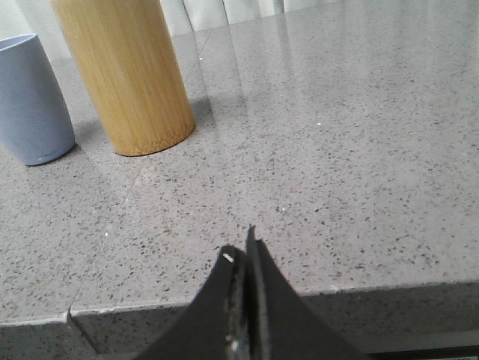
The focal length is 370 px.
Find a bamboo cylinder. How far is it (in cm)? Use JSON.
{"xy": [123, 71], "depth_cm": 28.5}
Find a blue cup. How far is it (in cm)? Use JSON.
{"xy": [31, 102], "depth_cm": 32.1}
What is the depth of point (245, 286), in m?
0.10
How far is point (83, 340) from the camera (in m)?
0.20
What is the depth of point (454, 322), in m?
0.17
